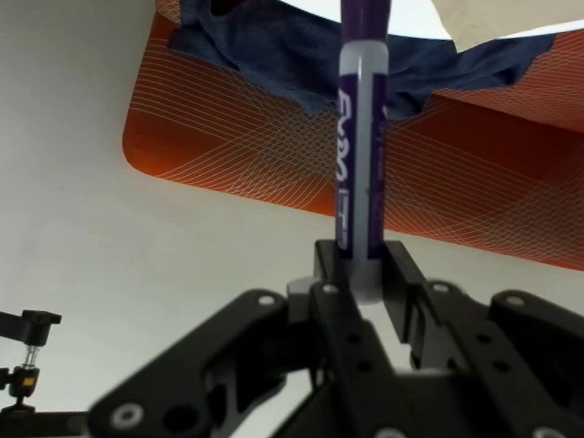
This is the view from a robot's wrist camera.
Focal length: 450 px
Check whether the surface at column 71, row 361 lies at a greater depth than the marker near column 362, row 158. True or false?
True

I'd like to know how much farther the surface at column 119, row 161 is than the surface at column 354, row 145 from where the camera is. I need it in centimetres. Tell me briefly.
The gap is 94.7 centimeters.

Is the surface at column 117, row 66 nearer than 60 centimeters to the camera or not? True or false?
False

